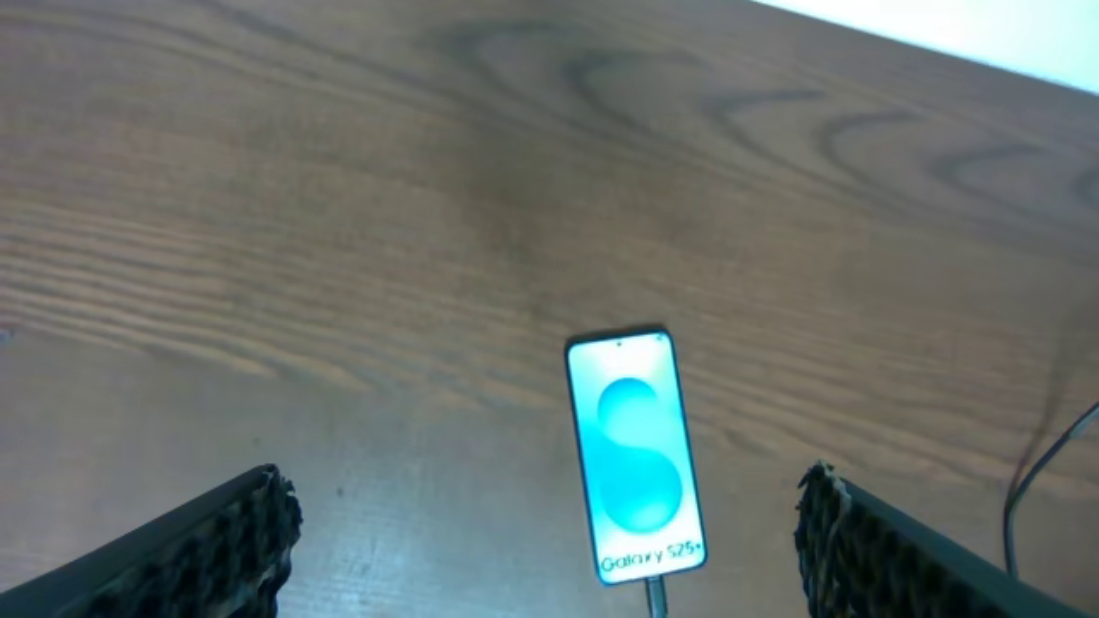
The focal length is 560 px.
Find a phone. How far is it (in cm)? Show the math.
Location: (620, 361)
Edges: (613, 331), (654, 575)
Apparent size = √((654 - 613)² + (575 - 331)²) = 247 px
Physical size ≈ 15.9 cm
Depth = focal length × physical size / apparent size = 560 × 15.9 / 247 = 36.0 cm
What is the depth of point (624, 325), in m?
0.387
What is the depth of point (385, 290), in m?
0.366
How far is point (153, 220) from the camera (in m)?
0.350
